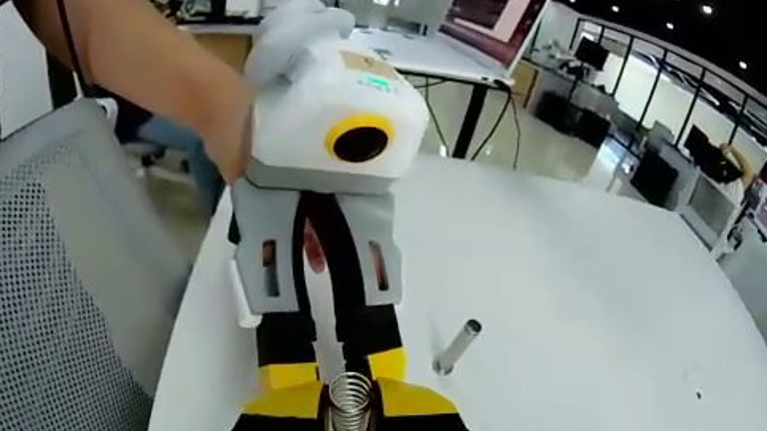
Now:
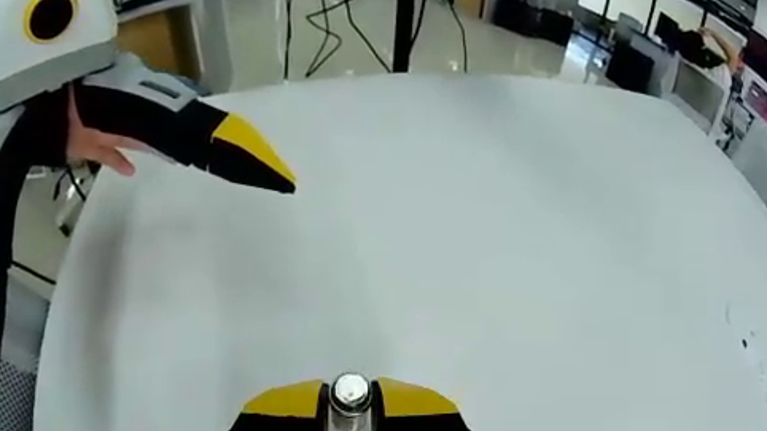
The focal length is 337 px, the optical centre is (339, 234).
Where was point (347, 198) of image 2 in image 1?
[437, 245]
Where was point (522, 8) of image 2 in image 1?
[565, 105]
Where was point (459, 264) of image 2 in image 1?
[504, 300]
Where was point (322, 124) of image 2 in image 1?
[416, 190]
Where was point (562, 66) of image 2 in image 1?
[591, 167]
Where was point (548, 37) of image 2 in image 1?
[583, 137]
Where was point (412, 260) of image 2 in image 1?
[477, 292]
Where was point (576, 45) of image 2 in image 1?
[609, 148]
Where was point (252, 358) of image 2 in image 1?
hidden
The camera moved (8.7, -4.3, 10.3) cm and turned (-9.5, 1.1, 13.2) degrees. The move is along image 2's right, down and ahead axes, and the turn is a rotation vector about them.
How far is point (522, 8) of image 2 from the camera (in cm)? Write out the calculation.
Match in image 1: (565, 105)
Lens distortion: too large to triangulate
Depth ~ 323.0 cm
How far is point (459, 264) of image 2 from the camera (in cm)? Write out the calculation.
Match in image 1: (504, 300)
Lens distortion: too large to triangulate
Depth ~ 20.6 cm
